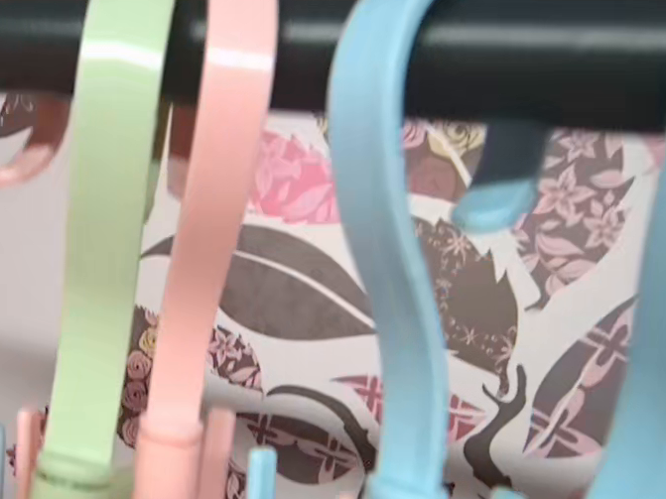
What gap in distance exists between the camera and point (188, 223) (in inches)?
4.46

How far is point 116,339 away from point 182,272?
1.8cm

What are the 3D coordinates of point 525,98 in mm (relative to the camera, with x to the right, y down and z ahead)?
(25, -20, 115)

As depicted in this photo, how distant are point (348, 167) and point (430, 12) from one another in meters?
0.024

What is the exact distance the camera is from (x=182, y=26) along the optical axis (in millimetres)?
111

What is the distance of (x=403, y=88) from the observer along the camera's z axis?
115 millimetres

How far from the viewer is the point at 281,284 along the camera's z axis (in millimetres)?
455

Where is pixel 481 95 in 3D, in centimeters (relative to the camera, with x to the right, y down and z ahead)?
(1.9, -2.1, 11.5)

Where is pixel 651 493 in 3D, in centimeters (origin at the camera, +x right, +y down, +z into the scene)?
(4.1, 3.2, 11.1)

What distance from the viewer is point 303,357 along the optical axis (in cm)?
44.8

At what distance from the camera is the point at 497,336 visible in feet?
1.447

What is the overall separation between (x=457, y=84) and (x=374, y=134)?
0.054ft

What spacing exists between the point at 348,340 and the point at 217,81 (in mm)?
350

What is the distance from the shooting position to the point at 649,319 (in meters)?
0.109

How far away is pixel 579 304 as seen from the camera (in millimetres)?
441

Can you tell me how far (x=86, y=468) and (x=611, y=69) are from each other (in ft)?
0.339

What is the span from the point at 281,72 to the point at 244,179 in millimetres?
16

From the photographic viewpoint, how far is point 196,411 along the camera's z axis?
128mm
